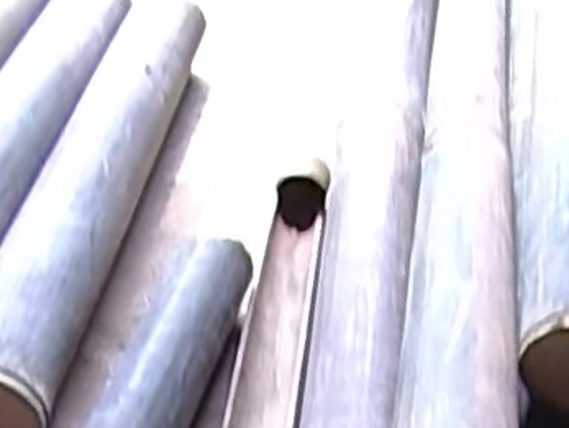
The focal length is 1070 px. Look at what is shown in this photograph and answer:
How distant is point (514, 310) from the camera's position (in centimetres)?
69.1

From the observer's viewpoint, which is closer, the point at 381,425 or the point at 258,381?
the point at 381,425

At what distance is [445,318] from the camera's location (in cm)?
67.8

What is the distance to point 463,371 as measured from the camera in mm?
627

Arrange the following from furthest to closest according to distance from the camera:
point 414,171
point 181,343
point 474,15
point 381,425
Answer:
point 474,15, point 414,171, point 181,343, point 381,425

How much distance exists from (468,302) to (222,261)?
207 millimetres

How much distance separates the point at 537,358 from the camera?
66.2 cm

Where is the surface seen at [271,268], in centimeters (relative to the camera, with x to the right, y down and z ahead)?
(-1.1, 4.4, 86.8)

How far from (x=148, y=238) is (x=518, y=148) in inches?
12.51

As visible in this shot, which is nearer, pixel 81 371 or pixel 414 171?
pixel 81 371

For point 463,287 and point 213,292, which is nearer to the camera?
point 463,287

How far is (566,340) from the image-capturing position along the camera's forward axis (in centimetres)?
65.4

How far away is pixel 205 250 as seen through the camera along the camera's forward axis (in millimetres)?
798

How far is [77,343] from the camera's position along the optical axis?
0.781 m

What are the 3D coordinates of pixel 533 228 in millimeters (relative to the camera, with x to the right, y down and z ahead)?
(178, 11, 772)

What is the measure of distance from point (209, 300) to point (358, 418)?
163 mm

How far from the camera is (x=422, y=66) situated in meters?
1.045

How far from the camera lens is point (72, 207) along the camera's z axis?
0.793 metres

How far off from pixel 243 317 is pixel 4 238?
0.615 feet

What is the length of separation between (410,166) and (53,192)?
0.288 meters

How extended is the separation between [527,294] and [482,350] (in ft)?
0.247

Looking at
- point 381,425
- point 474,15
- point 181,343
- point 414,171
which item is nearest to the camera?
point 381,425

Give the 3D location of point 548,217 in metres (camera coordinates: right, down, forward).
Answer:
(0.186, 0.003, 0.762)
